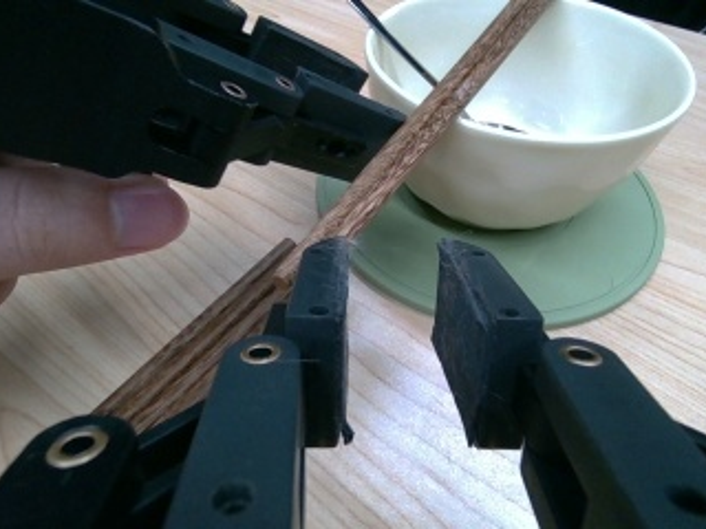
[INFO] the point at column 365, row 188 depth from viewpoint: 118 mm
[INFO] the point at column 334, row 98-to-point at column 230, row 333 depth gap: 59 mm
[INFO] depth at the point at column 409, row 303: 189 mm
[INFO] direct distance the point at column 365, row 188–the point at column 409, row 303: 81 mm
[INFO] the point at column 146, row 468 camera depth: 61 mm
